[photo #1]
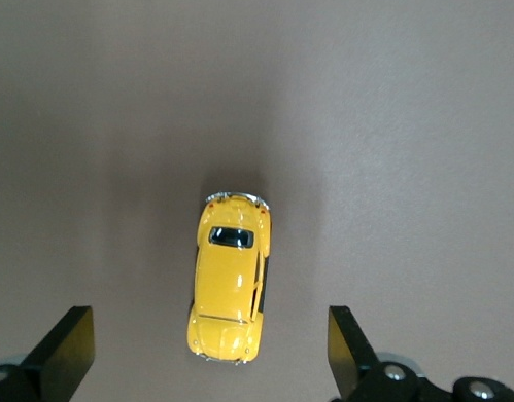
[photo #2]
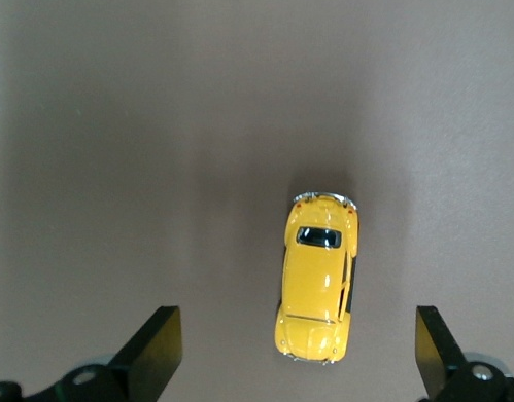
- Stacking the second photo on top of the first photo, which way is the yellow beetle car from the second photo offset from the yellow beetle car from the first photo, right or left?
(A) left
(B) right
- (B)
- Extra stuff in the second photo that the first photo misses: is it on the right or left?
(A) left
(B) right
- (A)
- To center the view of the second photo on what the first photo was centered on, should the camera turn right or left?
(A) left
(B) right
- (B)
